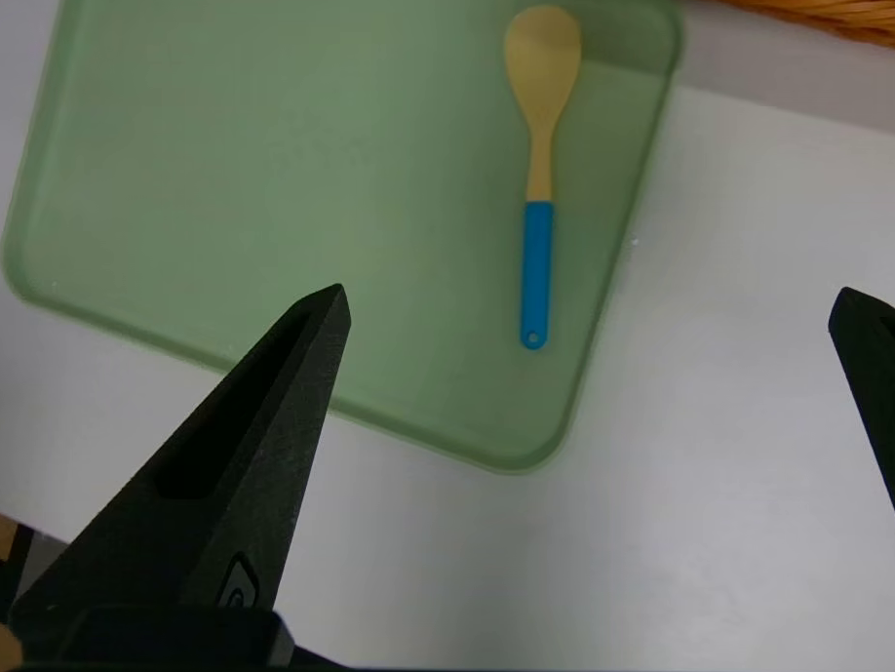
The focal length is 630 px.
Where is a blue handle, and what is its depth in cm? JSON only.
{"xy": [538, 212], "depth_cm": 33.0}
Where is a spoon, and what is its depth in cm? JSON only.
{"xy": [542, 36], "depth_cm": 33.8}
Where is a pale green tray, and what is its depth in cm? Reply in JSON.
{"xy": [278, 148], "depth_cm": 37.5}
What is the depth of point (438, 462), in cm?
35.6
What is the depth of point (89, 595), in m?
0.061
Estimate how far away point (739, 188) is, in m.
0.329
